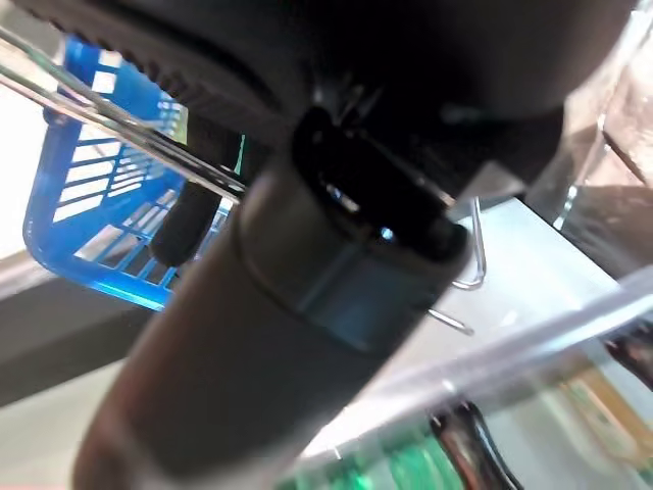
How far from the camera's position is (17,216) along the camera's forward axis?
1.677 ft

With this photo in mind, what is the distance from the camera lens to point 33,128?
17.43 inches

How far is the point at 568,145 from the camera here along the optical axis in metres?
0.621

